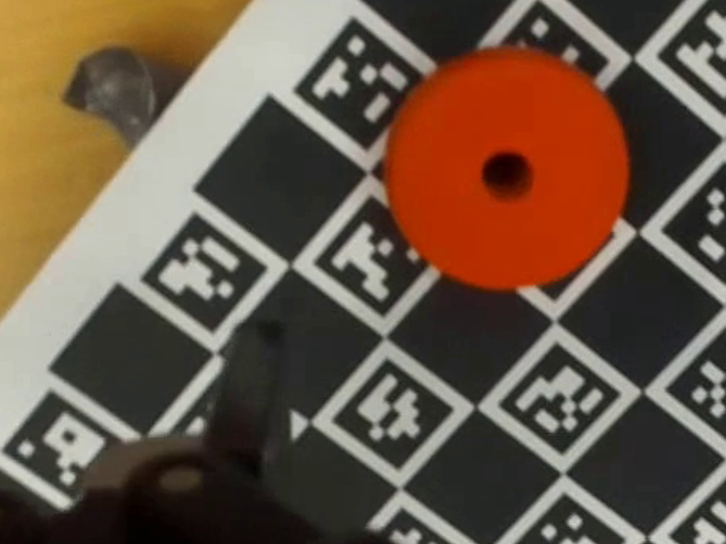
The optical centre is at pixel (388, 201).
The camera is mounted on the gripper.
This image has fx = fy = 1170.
1. Determine the vector, in metres, from the camera's origin to the orange disc, with components along x right, y down, z forward.
0.017, -0.010, 0.172
